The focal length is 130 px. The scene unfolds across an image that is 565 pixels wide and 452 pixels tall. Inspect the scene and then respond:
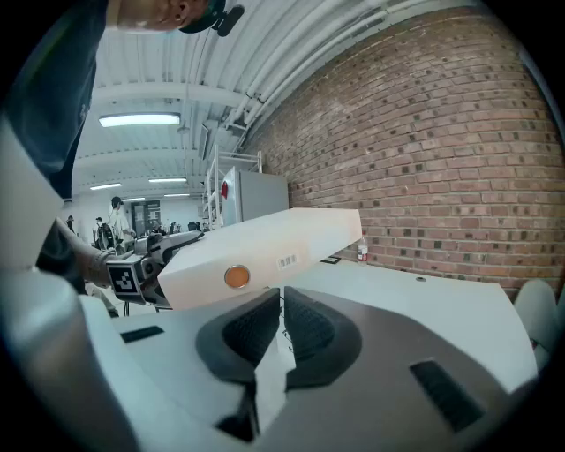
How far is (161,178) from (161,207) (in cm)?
98.8

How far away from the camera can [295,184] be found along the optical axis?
1.332 m

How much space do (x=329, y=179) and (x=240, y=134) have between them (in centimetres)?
187.7

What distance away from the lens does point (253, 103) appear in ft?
4.390

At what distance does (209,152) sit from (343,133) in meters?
2.788

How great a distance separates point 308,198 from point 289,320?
3.867 feet

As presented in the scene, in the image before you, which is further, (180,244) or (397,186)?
(397,186)

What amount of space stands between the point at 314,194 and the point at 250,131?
1.905m

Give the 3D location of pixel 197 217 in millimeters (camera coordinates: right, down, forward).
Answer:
(-2948, -215, 4161)

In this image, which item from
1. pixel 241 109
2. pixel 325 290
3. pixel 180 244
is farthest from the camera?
pixel 241 109

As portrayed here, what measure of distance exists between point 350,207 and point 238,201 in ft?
2.777

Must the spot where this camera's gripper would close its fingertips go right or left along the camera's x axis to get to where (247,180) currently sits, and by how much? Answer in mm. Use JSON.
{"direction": "left", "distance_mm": 286}

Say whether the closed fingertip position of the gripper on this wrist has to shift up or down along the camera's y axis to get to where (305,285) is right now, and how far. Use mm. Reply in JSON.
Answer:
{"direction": "down", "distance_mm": 267}

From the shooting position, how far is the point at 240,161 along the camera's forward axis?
1.676 m

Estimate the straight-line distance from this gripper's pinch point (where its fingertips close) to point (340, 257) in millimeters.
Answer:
1014

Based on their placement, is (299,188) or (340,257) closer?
(340,257)

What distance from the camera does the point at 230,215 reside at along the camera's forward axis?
3.699 feet

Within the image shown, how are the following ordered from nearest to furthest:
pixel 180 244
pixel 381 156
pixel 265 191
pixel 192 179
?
pixel 180 244 → pixel 381 156 → pixel 265 191 → pixel 192 179

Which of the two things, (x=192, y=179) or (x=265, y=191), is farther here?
(x=192, y=179)

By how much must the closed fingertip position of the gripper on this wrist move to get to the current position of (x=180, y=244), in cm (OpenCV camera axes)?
(-18.6, -1.3, 10.9)

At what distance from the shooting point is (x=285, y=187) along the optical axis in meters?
1.314

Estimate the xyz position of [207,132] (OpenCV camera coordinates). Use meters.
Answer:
(-1.256, -1.531, 1.818)

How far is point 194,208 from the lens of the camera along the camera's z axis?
4.118 metres

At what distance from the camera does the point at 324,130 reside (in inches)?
37.86

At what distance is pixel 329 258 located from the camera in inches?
39.16

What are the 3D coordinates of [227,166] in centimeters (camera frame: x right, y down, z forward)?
(-75.1, -78.2, 165.9)

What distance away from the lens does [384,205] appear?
69.6 centimetres
